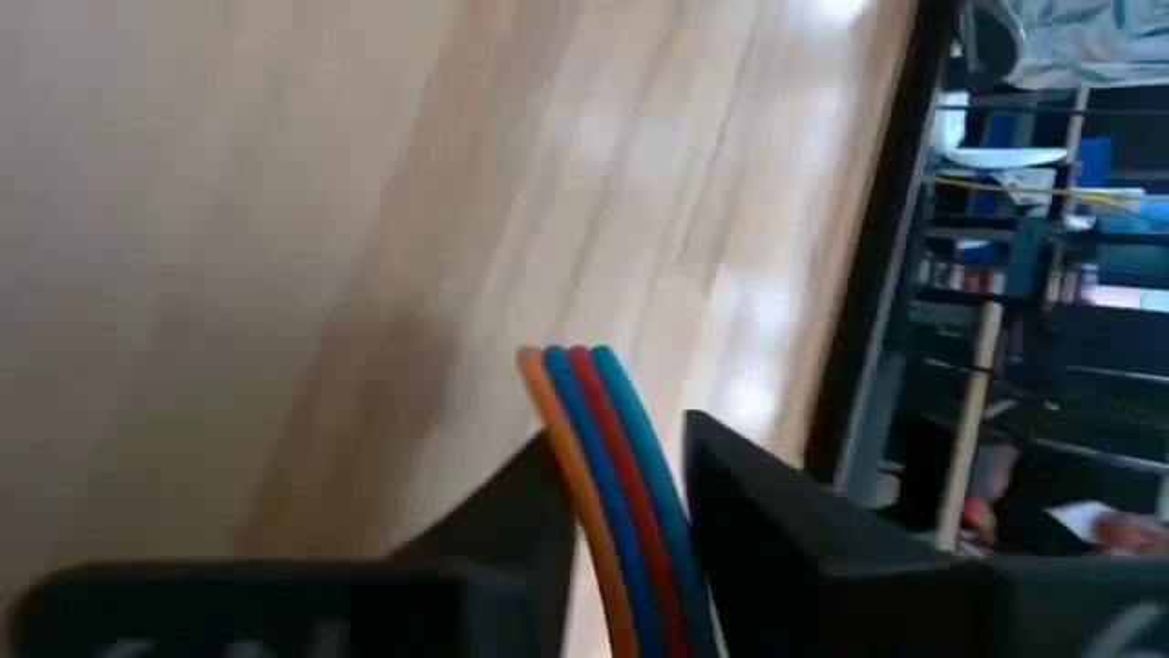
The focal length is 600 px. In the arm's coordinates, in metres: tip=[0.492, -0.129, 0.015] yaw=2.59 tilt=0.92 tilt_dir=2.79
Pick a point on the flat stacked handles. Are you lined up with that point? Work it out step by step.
Flat stacked handles: at (603, 477)
Going straight down, the gripper lands at: (552, 410)
Offset right in the picture ≈ -0.025 m, after correcting for the viewing angle (in raw pixels, the point is right of the landing spot)
Offset up in the picture ≈ 0.003 m
Picture right, in the arm's axes = (cos(yaw), sin(yaw)) = (cos(2.59), sin(2.59)) = (-0.852, 0.524)
Picture up, in the arm's axes = (-sin(yaw), cos(yaw)) = (-0.524, -0.852)
Move = offset right × picture right + offset up × picture up = -0.025 × (-0.852, 0.524) + 0.003 × (-0.524, -0.852) = (0.020, -0.016) m
Target = tip + move = (0.492, -0.129) + (0.020, -0.016) = (0.512, -0.145) m
Distance to move = √(0.020² + (-0.016)²) = 0.026 m
Lined up (within 0.02 m)? 0.026 ≥ 0.02, so no
